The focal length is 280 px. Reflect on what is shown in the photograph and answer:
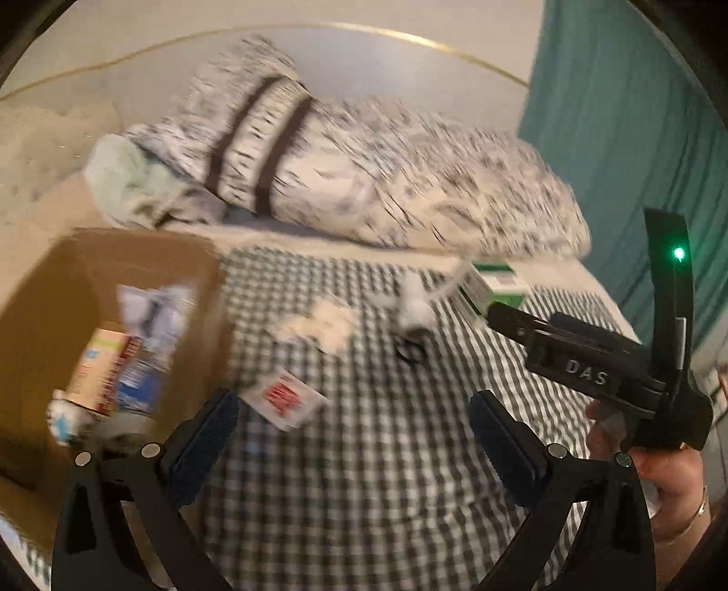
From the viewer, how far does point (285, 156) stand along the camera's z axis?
39.0 centimetres

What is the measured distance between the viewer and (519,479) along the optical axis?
0.203 feet

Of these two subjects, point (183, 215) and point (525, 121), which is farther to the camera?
point (525, 121)

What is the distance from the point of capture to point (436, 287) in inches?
17.58

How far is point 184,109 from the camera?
47.4 centimetres

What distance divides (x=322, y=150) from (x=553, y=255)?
606 millimetres

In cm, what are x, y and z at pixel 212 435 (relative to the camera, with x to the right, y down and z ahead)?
(-4.7, 4.2, 7.9)

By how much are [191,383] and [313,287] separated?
26.4 cm

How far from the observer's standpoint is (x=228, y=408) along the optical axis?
0.301 feet

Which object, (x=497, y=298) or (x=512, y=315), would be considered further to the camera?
(x=497, y=298)

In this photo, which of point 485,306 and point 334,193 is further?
point 334,193

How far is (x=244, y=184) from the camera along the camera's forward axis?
393 millimetres

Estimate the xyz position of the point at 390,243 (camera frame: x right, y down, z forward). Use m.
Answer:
(0.066, -0.122, 0.492)

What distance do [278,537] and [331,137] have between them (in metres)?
0.54

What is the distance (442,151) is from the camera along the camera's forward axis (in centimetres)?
50.5

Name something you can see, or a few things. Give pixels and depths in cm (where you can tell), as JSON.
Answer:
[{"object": "cardboard box", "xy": [55, 291]}, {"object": "green-and-white carton", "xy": [496, 284], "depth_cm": 35.2}, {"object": "teal curtain", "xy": [637, 114]}, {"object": "crumpled white tissue", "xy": [319, 325], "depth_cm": 31.4}, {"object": "black ring", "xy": [410, 353]}]

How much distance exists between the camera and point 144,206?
396 mm

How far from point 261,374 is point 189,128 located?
0.45 m
